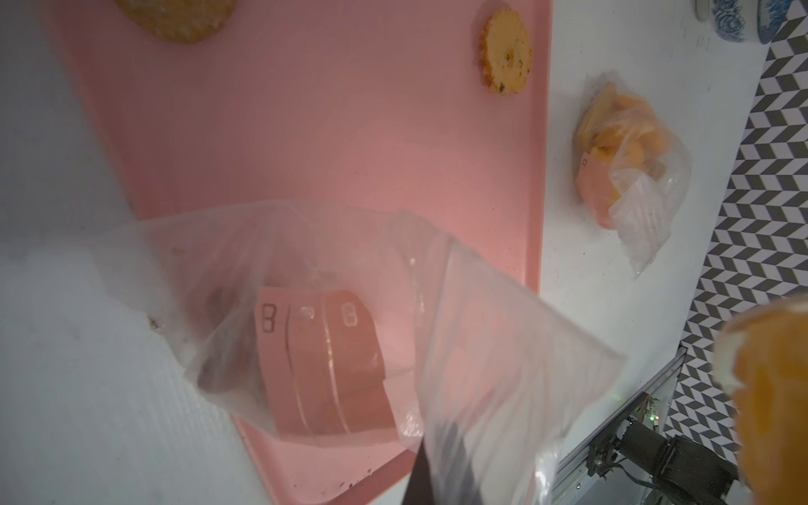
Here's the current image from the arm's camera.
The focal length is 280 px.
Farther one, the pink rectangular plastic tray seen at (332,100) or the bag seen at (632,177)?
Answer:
The bag lies farther out.
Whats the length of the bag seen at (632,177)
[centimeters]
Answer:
Estimated 11.1 cm.
